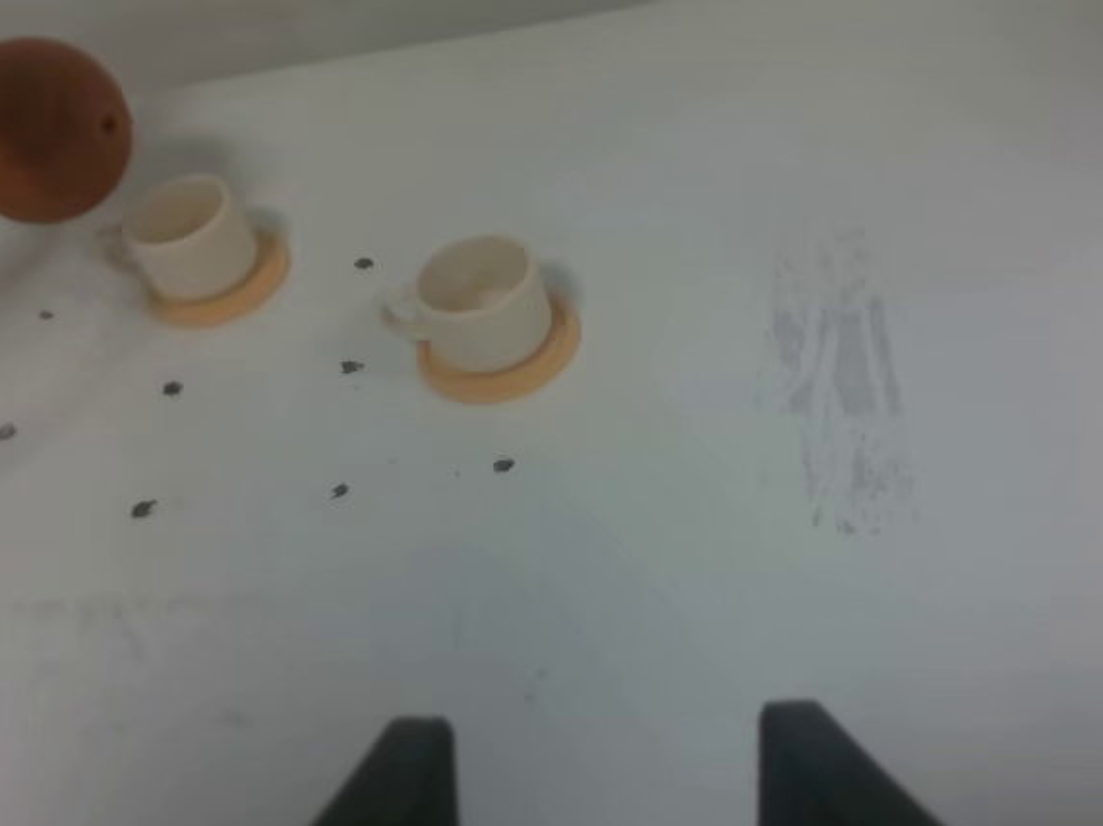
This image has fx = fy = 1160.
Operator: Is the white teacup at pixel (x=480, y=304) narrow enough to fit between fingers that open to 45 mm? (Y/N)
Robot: N
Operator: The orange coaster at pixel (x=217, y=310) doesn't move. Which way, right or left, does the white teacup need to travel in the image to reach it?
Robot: Left
